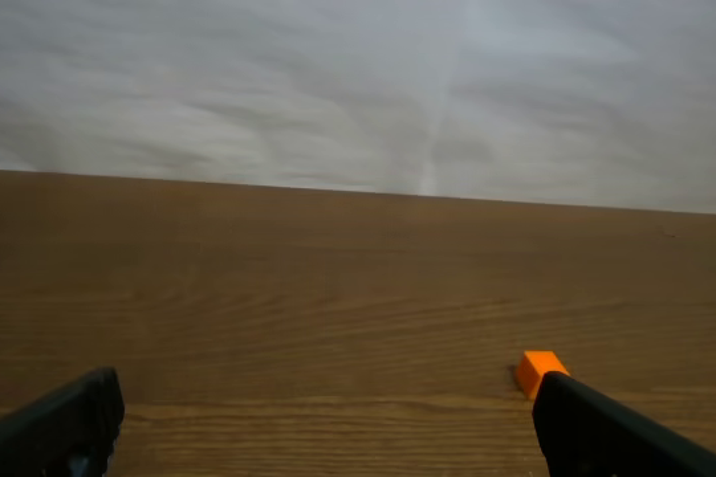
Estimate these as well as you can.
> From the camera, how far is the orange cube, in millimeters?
333 millimeters from the camera.
